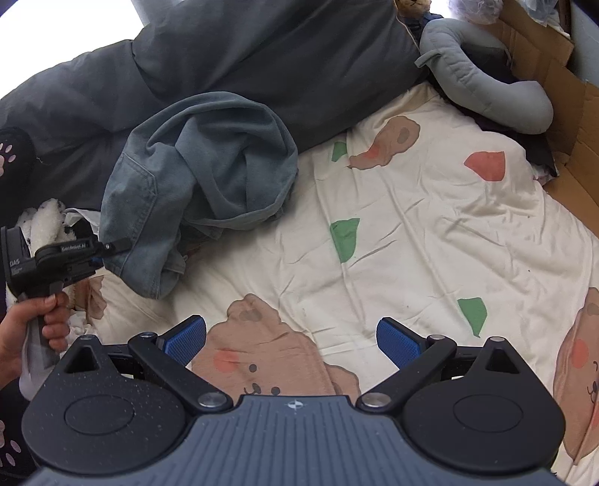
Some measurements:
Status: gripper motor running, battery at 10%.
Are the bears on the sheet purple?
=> No, the bears printed on the sheet are brown.
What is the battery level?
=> 10%
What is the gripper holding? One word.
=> Nothing
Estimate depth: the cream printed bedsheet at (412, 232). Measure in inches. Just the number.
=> 13.8
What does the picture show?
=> A gripper is above a bed with a cream bear-print sheet, a crumpled grey-blue garment, dark grey bedding and a grey neck pillow, while a hand holds a black device at the left.
